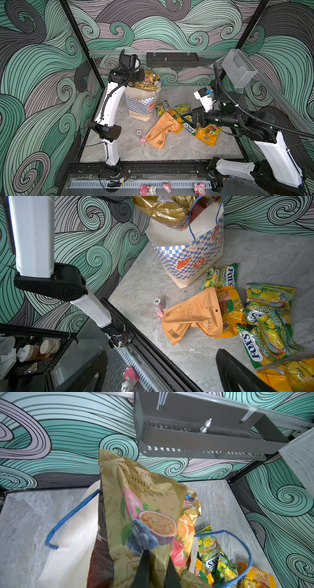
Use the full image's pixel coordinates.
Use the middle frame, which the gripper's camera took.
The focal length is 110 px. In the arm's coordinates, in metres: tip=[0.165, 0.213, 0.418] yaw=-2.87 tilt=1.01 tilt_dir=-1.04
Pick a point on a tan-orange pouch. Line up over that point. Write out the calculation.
Tan-orange pouch: pixel (192, 314)
Going straight down, the gripper lands at: (200, 355)
Error right in the image ≈ -0.002 m
Error up in the image ≈ 0.131 m
Image right, in the arm's axes = (cos(yaw), sin(yaw)) = (cos(-2.87), sin(-2.87)) = (-0.963, -0.268)
Image up, in the arm's axes = (-sin(yaw), cos(yaw)) = (0.268, -0.963)
Move = error right × image right + error up × image up = -0.002 × (-0.963, -0.268) + 0.131 × (0.268, -0.963) = (0.037, -0.126) m
New position = tip + move = (0.165, 0.213) + (0.037, -0.126) = (0.202, 0.087) m
Distance to move = √(0.037² + (-0.126)²) = 0.131 m
Lined up before the move (within 0.02 m)? 0.131 ≥ 0.02, so no
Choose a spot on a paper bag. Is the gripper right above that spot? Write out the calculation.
Paper bag: pixel (185, 251)
Going straight down, the gripper lands at: (200, 355)
Error right in the image ≈ 0.020 m, ignoring height (the point only appears left of the landing spot because of the viewpoint)
Error up in the image ≈ 0.270 m
Image right, in the arm's axes = (cos(yaw), sin(yaw)) = (cos(-2.87), sin(-2.87)) = (-0.963, -0.268)
Image up, in the arm's axes = (-sin(yaw), cos(yaw)) = (0.268, -0.963)
Move = error right × image right + error up × image up = 0.020 × (-0.963, -0.268) + 0.270 × (0.268, -0.963) = (0.053, -0.265) m
New position = tip + move = (0.165, 0.213) + (0.053, -0.265) = (0.218, -0.052) m
Distance to move = √(0.053² + (-0.265)²) = 0.270 m
Lined up (within 0.02 m)? 0.270 ≥ 0.02, so no
